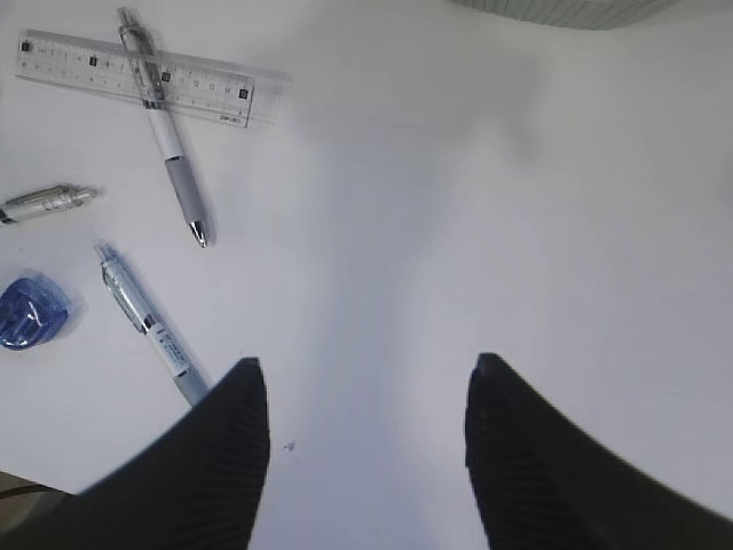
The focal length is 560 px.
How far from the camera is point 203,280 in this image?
347mm

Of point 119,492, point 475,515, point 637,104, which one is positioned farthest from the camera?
point 475,515

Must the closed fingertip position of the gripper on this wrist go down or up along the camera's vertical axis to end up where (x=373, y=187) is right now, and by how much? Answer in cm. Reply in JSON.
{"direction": "up", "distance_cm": 6.5}

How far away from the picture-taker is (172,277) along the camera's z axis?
349 millimetres

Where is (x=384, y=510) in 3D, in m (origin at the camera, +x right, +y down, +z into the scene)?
(0.010, 0.156, 0.344)

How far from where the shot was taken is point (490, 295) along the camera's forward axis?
0.33 metres

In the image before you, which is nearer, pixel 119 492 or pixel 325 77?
pixel 119 492

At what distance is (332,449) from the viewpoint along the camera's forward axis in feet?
1.13

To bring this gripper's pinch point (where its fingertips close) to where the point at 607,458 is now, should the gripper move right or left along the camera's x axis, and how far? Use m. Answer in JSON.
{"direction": "right", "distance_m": 0.035}

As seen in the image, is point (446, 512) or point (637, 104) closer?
point (637, 104)

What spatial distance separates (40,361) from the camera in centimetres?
36.4

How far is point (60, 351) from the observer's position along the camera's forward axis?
36.2 cm

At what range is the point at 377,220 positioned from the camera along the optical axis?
33.2cm

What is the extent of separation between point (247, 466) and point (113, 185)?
29.4 centimetres

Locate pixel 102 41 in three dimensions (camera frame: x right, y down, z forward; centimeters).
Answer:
(-16.1, -12.8, 34.3)

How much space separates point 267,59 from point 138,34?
0.08m

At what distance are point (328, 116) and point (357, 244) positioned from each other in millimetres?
78

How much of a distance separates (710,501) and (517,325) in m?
0.15

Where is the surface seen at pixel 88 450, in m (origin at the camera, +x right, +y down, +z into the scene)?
(-0.180, 0.127, 0.365)

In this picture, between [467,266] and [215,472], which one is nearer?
[215,472]

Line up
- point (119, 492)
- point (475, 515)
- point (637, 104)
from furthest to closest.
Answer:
point (475, 515)
point (637, 104)
point (119, 492)

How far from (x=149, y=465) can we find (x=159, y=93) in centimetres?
29.9

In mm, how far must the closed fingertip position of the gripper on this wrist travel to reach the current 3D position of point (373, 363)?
221

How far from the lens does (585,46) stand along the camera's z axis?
31.2 cm

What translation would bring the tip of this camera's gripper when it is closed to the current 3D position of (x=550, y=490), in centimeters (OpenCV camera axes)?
(2.5, 0.5, -4.7)

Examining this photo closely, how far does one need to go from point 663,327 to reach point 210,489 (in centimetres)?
30.2

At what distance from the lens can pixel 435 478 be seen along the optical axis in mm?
338
